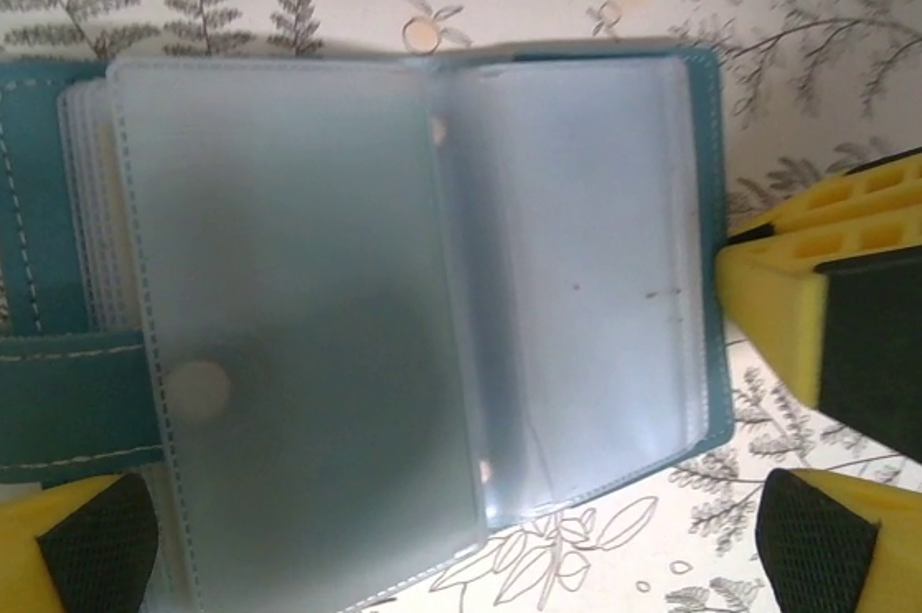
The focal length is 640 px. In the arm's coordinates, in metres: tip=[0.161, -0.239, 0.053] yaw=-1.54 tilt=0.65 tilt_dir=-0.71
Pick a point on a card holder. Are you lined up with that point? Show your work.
Card holder: pixel (25, 201)
Where the gripper would land if it went straight down: (388, 458)
Gap right in the image ≈ -0.058 m
Gap up in the image ≈ 0.046 m
Image right, in the arm's axes = (cos(yaw), sin(yaw)) = (cos(-1.54), sin(-1.54)) = (0.031, -1.000)
Image up, in the arm's axes = (-sin(yaw), cos(yaw)) = (1.000, 0.031)
Move = gap right × image right + gap up × image up = -0.058 × (0.031, -1.000) + 0.046 × (1.000, 0.031) = (0.044, 0.059) m
Goal = tip + move = (0.161, -0.239) + (0.044, 0.059) = (0.205, -0.180) m
Length of the move = √(0.044² + 0.059²) = 0.074 m
Lined up (within 0.02 m)? 0.074 ≥ 0.02, so no
